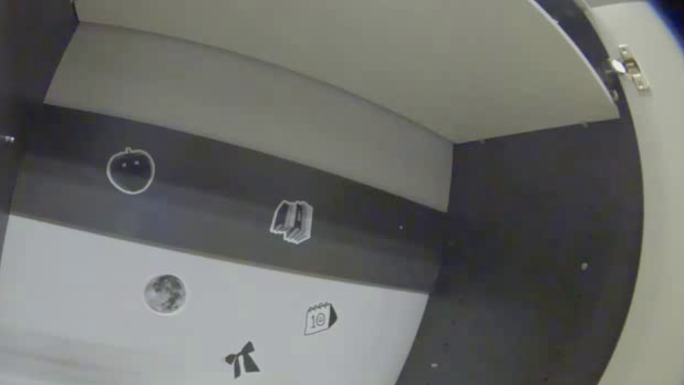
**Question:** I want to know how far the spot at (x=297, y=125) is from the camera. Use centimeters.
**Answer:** 36.2 centimeters.

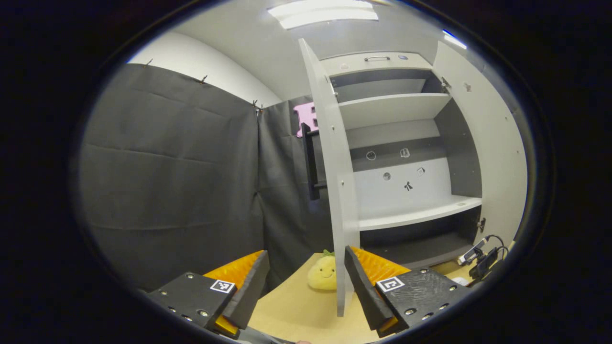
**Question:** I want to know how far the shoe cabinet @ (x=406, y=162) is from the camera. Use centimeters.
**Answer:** 65.2 centimeters.

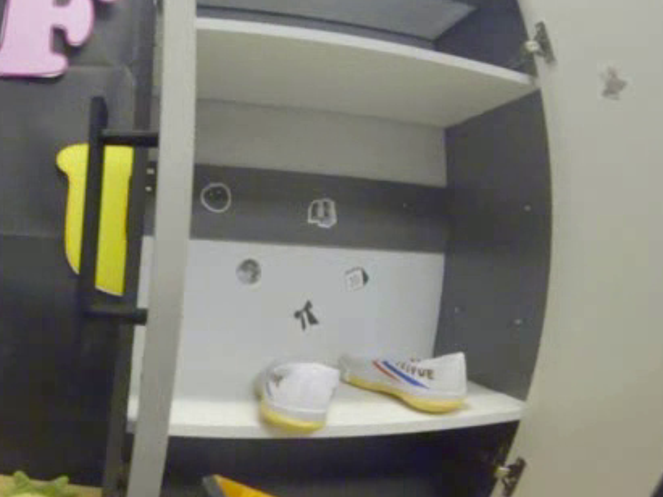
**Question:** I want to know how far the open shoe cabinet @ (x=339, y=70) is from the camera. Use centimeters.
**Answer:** 67.7 centimeters.

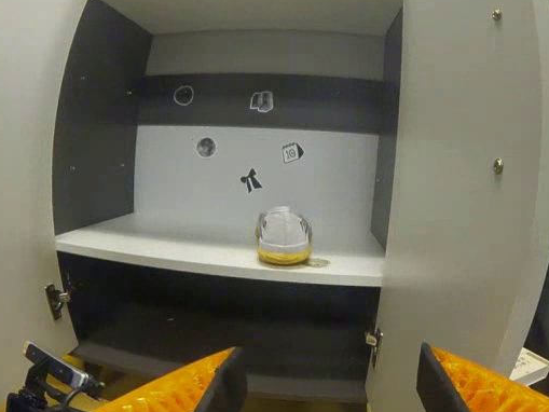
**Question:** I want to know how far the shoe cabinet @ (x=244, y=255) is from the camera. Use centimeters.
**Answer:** 44.2 centimeters.

